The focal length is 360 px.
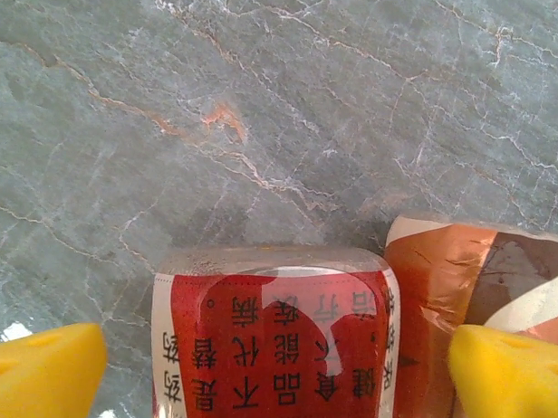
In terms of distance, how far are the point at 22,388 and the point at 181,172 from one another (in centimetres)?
9.2

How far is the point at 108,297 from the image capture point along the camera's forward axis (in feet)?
0.437

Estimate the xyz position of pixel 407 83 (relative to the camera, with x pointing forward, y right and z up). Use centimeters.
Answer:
(16.4, 5.9, 5.8)

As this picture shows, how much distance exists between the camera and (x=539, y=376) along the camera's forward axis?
66 mm

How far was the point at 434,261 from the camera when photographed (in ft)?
0.357

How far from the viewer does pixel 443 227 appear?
0.111 metres

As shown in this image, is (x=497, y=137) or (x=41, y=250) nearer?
(x=41, y=250)

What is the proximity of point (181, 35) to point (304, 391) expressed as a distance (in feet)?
0.454

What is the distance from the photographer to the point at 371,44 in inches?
6.37

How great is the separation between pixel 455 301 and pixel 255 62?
0.118 m

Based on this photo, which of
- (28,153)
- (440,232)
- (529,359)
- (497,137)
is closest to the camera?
(529,359)

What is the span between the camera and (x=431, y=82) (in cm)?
16.6

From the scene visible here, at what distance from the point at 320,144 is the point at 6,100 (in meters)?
0.123

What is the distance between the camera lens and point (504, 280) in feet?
0.328

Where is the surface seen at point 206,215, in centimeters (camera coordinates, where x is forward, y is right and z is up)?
(14.2, -2.9, -0.3)

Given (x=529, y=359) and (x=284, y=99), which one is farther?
(x=284, y=99)

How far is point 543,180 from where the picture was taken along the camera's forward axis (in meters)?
0.174

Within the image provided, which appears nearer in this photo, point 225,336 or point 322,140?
point 225,336

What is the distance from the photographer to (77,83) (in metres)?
0.136

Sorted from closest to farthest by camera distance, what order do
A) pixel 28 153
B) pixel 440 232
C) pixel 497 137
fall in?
pixel 440 232
pixel 28 153
pixel 497 137

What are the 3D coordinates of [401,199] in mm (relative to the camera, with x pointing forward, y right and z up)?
(159, 54, 4)

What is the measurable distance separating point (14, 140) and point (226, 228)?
0.283 feet

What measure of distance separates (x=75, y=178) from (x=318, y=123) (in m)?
0.100
